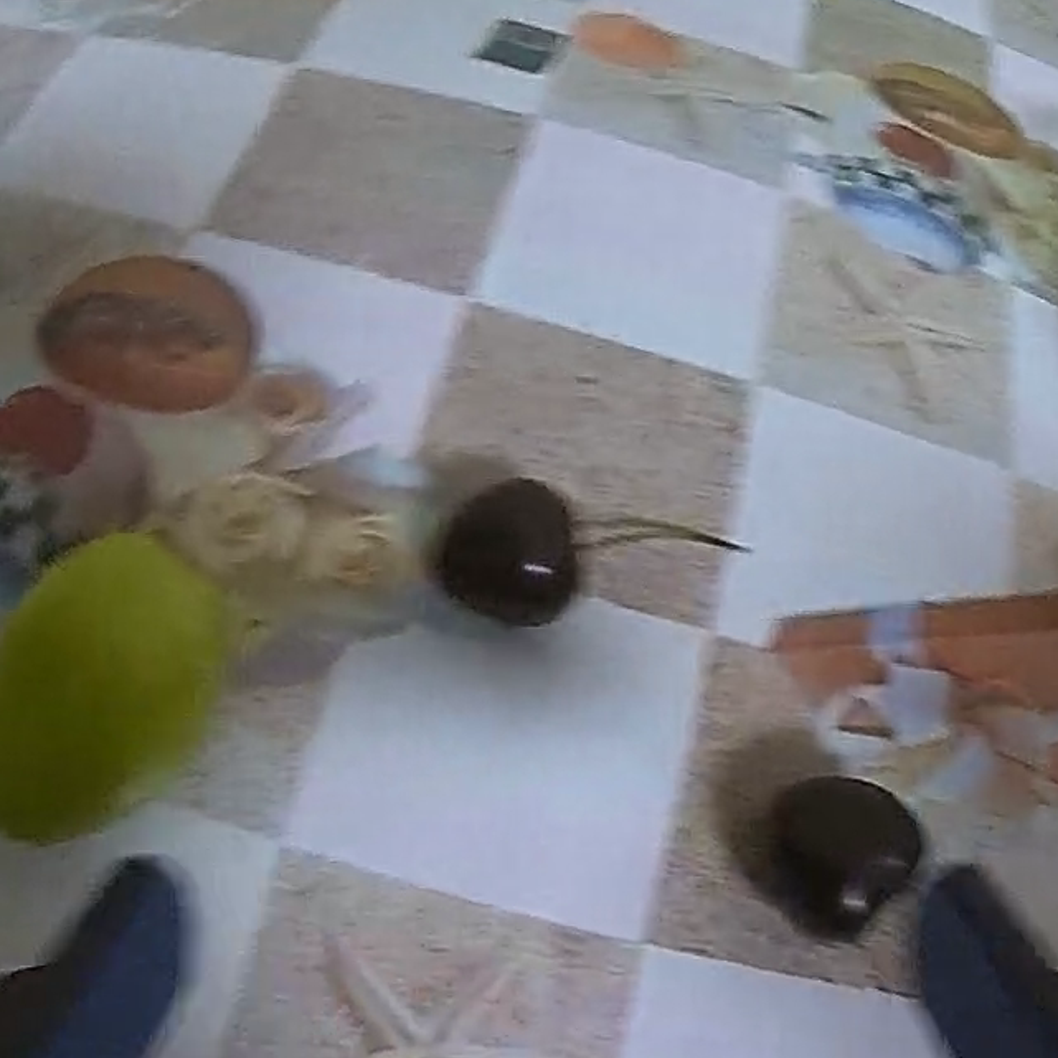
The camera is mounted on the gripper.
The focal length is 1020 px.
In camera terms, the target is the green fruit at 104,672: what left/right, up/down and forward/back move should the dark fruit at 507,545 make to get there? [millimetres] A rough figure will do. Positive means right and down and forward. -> (-60, 20, -33)
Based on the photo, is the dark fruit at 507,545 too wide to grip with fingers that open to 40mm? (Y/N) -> N.
